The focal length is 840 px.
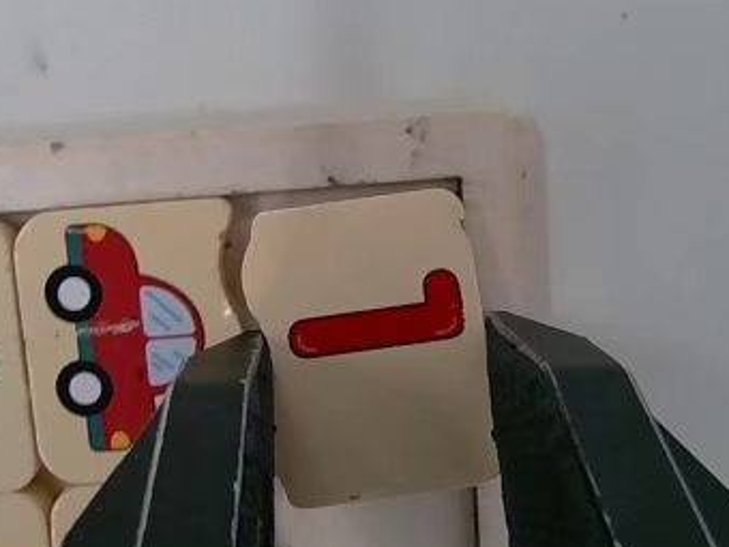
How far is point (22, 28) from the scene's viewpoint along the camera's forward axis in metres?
0.10

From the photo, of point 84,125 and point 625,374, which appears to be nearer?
point 625,374

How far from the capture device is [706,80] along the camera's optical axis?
109mm

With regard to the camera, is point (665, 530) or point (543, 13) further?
point (543, 13)

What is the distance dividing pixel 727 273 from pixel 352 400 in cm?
5.2

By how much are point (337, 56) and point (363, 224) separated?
0.02 meters

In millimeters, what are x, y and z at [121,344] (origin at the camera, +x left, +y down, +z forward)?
(31, 9, 105)

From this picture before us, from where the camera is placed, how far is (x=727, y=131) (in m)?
0.11

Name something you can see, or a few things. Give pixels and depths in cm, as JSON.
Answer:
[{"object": "puzzle board", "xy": [37, 172], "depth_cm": 10.3}]

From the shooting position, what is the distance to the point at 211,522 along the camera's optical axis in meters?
0.07

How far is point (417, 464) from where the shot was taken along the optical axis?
0.322ft

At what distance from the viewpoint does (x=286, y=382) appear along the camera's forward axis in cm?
9.8

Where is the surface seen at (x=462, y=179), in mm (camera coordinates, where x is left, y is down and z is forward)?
(-12, -12, 106)

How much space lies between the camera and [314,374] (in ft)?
0.32

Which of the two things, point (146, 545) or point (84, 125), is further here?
point (84, 125)

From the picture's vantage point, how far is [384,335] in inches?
3.89

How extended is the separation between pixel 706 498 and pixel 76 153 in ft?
0.26
